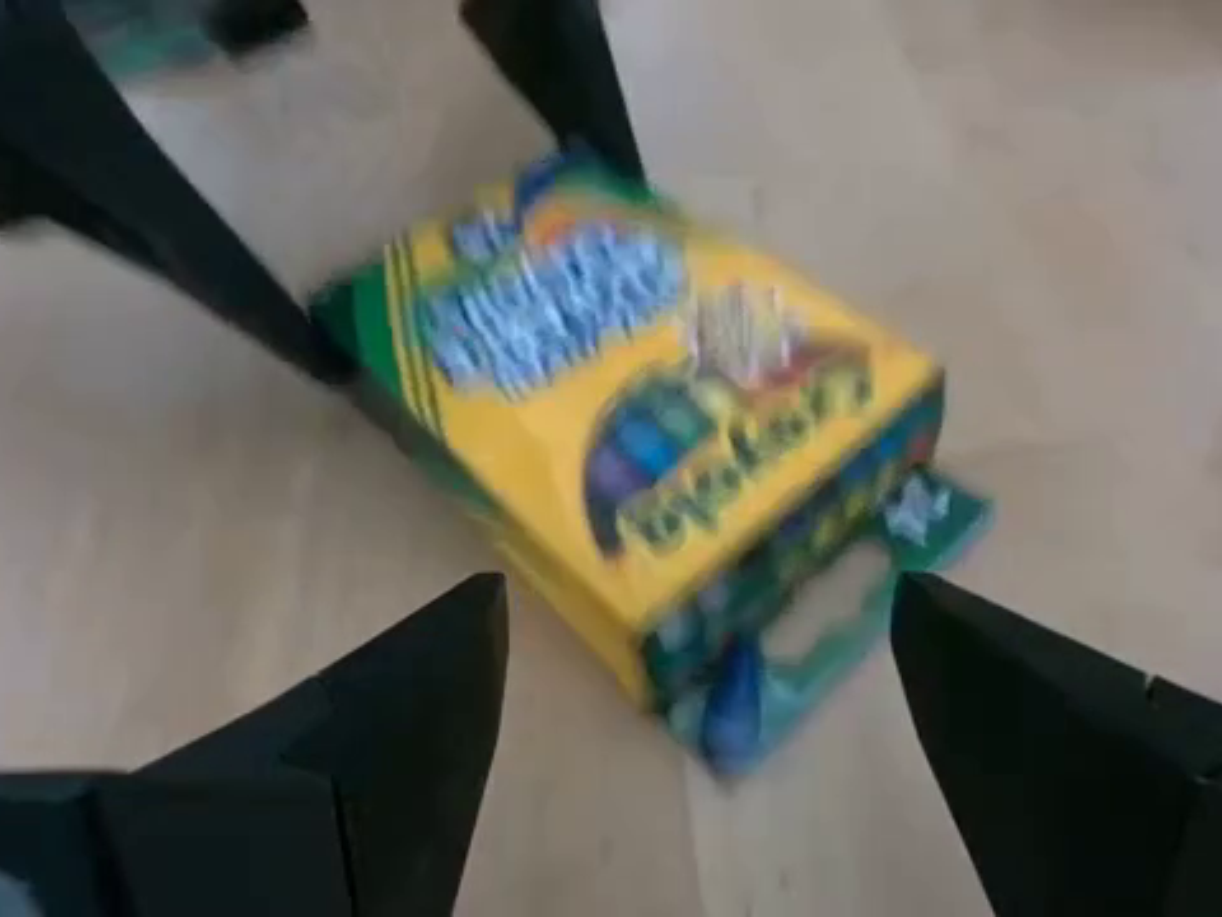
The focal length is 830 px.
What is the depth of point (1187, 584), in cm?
14.2
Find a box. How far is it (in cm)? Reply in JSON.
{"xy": [670, 421], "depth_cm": 13.8}
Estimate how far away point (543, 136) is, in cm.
24.4
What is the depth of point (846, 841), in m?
0.121
